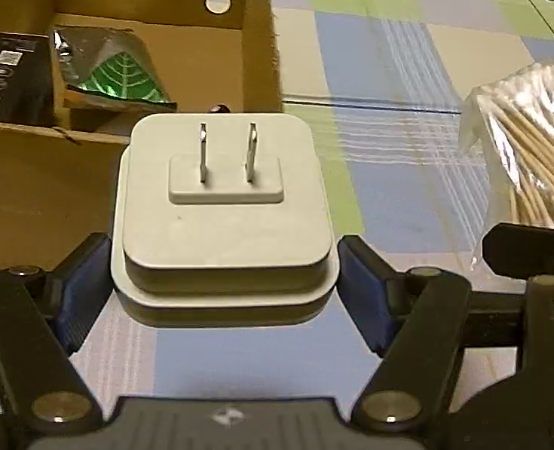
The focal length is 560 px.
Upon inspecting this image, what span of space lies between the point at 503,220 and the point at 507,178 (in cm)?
1.4

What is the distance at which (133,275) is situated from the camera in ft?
0.410

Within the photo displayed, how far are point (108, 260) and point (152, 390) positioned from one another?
0.200 meters

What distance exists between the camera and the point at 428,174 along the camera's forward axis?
47.6cm

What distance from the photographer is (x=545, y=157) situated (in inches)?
6.99

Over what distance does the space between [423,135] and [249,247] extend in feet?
1.370

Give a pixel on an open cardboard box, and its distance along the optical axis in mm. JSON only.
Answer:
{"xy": [90, 158], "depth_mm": 259}

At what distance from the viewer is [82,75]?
39.0 cm

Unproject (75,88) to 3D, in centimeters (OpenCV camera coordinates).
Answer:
(-14.5, -9.5, 37.7)

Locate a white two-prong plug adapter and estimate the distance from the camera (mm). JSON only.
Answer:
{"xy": [222, 204], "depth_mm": 133}

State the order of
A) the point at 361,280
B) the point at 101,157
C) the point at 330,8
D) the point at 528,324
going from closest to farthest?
the point at 528,324, the point at 361,280, the point at 101,157, the point at 330,8

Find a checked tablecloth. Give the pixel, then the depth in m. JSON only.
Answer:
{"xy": [430, 67], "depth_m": 0.585}

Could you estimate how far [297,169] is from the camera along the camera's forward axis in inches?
5.56

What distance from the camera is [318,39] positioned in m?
0.587

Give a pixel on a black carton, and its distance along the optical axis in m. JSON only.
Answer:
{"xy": [4, 75], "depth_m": 0.338}

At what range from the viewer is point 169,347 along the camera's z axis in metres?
0.331

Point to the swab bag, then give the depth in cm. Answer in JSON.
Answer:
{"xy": [538, 150], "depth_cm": 17.9}

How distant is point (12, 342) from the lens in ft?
0.250

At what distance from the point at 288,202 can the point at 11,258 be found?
249 mm

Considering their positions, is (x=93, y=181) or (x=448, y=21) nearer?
(x=93, y=181)

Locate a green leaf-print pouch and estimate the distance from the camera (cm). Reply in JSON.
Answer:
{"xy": [112, 75], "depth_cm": 39.5}

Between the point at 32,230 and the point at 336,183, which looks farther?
the point at 336,183

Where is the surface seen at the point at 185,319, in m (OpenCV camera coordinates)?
(-0.021, 0.023, 0.129)
